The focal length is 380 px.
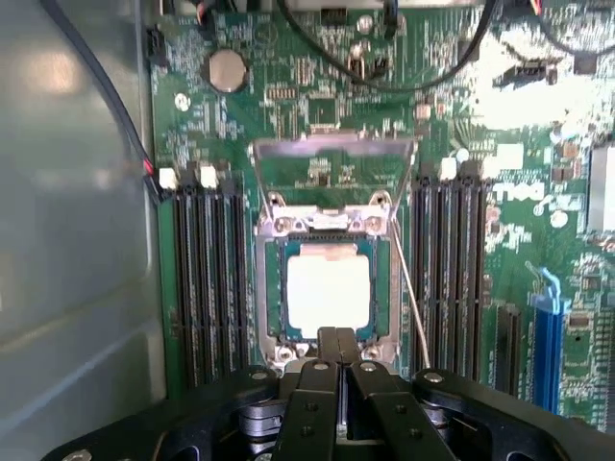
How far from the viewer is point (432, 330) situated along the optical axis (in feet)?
0.666

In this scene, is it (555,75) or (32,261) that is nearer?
(32,261)

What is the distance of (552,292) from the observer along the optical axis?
0.189 meters

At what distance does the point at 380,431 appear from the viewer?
80 millimetres

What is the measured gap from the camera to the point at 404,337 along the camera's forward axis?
0.206 metres

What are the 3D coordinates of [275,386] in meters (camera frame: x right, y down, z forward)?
(-0.009, 0.041, 0.102)

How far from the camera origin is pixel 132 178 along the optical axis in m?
0.185

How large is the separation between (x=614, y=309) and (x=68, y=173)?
269 millimetres

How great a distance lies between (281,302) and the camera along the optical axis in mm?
204

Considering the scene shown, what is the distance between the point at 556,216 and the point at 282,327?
15.7 cm

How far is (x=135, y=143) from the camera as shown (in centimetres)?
18.2

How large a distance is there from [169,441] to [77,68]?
0.452 feet

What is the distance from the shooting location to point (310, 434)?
0.251 ft

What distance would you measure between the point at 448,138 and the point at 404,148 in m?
0.023

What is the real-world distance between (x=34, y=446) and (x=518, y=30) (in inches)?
10.59

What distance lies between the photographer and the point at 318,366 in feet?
0.365

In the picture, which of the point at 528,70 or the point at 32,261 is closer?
the point at 32,261

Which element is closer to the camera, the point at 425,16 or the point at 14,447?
the point at 14,447

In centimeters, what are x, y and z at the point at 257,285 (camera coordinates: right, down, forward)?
(-2.7, 2.8, 20.5)

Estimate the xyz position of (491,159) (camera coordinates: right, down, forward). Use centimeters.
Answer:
(8.8, -3.6, 17.9)

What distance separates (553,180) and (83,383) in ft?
0.782
